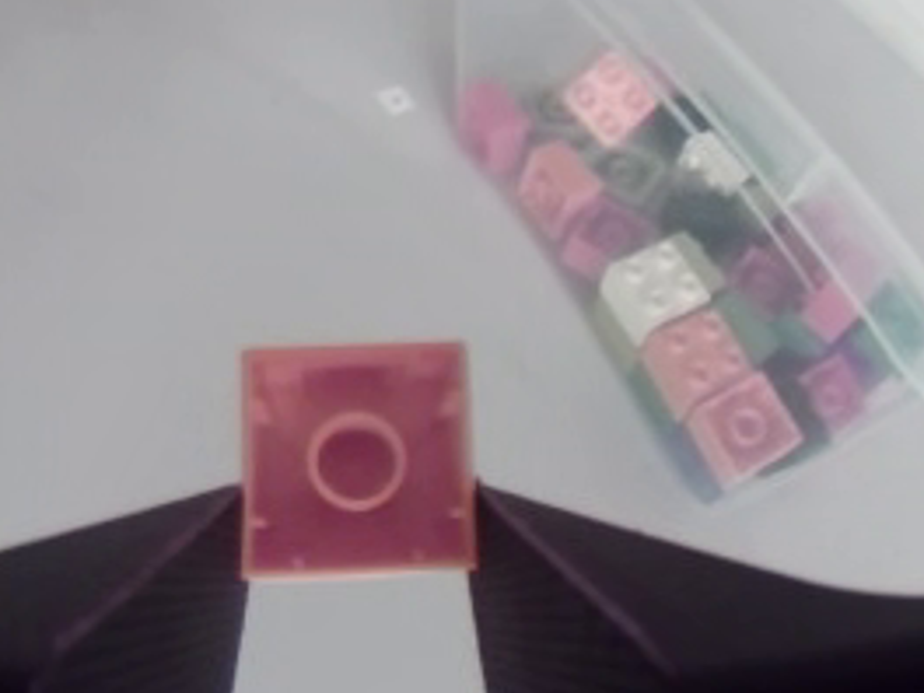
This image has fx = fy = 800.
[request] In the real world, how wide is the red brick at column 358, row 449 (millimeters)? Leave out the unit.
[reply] 29
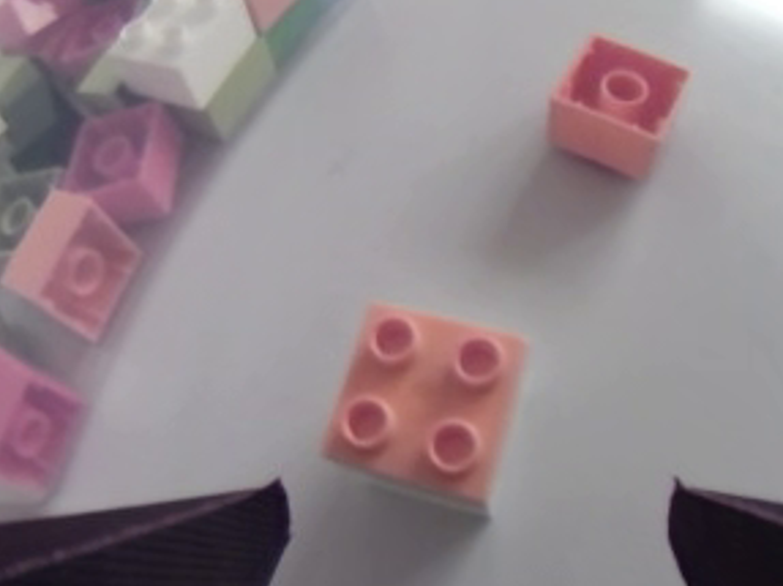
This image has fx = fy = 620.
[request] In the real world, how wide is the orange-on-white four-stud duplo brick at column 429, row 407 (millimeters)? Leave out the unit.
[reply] 31
